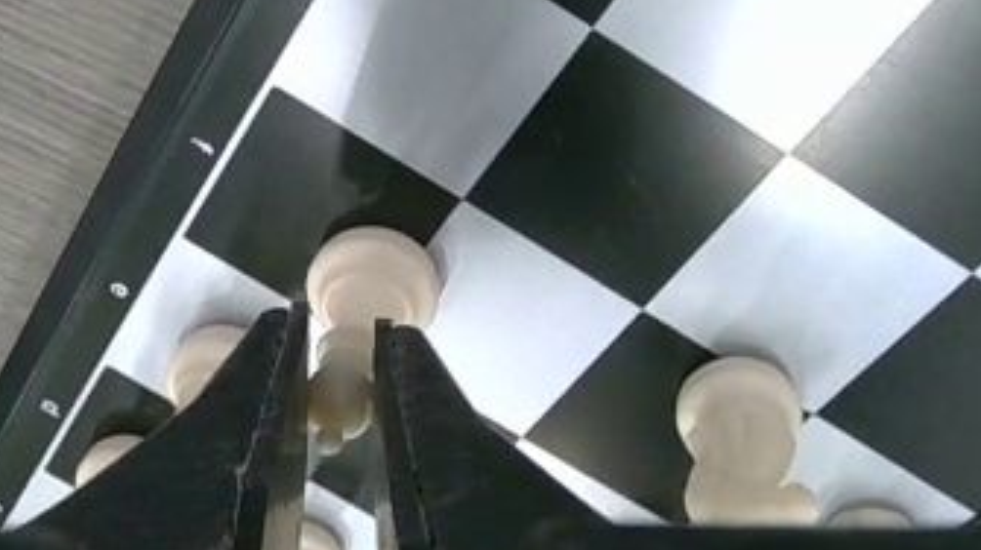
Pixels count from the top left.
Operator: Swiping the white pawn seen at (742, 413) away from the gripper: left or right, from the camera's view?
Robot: right
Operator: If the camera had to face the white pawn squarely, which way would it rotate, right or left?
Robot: right
